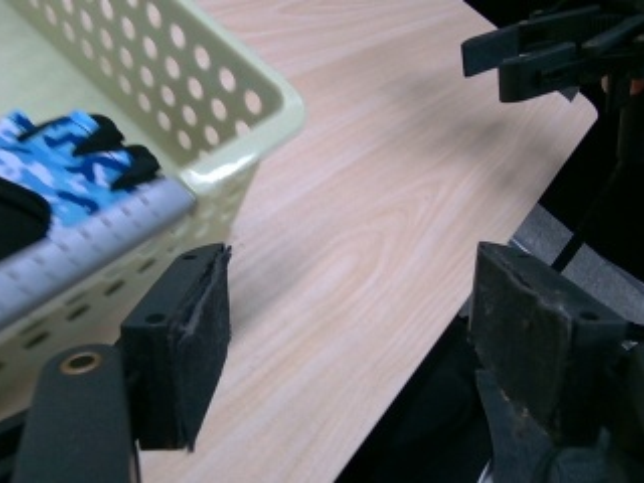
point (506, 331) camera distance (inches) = 3.3
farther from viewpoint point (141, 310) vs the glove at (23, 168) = glove at (23, 168)
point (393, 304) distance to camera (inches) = 9.1
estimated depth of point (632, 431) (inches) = 2.4
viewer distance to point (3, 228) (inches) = 5.7
